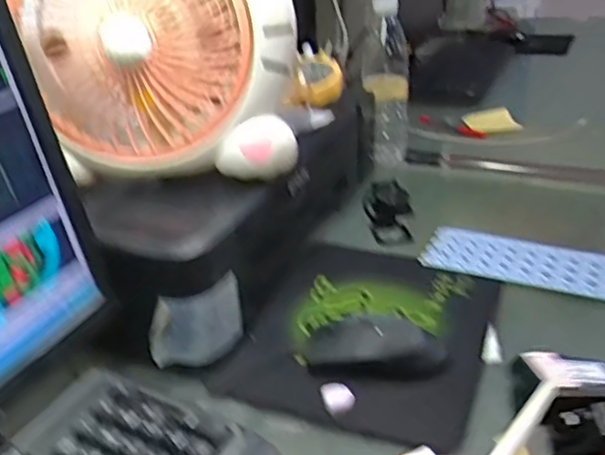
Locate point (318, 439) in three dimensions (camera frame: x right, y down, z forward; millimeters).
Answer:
(11, 154, 450)

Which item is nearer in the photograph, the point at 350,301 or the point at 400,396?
the point at 400,396

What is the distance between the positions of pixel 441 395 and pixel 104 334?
27.5 cm

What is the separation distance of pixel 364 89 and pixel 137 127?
1.342 ft

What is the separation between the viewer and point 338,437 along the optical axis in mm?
449

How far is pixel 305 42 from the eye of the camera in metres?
0.990

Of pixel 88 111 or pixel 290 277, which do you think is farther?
pixel 290 277

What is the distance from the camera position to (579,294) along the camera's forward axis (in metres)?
0.589

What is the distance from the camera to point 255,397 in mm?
484

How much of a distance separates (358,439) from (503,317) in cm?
19.3

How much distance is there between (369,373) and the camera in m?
0.482

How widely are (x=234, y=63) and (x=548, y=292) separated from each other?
362mm

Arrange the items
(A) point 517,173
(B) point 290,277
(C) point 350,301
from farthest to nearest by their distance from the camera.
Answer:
(A) point 517,173
(B) point 290,277
(C) point 350,301

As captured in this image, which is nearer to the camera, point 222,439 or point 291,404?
point 222,439

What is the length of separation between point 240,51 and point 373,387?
283 millimetres

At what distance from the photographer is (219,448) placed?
1.335 feet

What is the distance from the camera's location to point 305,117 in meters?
0.659

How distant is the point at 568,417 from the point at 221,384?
0.284m

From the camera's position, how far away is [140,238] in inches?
18.71

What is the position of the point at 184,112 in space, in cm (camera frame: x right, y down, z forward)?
(-9.8, -9.5, 50.9)

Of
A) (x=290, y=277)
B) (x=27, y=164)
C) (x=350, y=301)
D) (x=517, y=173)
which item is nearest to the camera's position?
(x=27, y=164)

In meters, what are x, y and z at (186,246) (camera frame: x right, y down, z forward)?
(-0.089, 0.014, 0.471)

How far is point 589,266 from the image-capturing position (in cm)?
62.5
